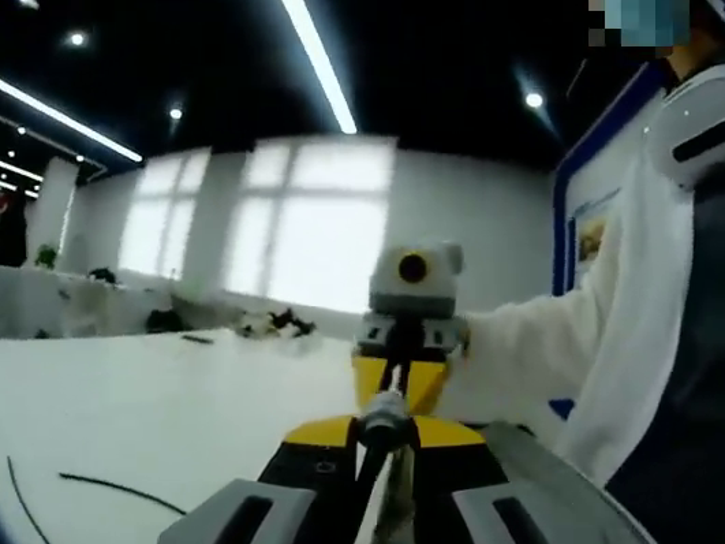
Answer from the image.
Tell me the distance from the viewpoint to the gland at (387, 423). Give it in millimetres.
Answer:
Estimated at 104 mm.
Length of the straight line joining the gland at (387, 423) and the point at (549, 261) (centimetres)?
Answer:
Looks like 284.8 cm.
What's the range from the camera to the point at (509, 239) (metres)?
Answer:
The camera is 2.425 m from the point at (509, 239).
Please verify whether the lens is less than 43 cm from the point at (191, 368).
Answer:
No.
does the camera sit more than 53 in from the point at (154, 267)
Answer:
Yes.
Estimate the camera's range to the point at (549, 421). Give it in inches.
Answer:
I'd say 68.4 in.
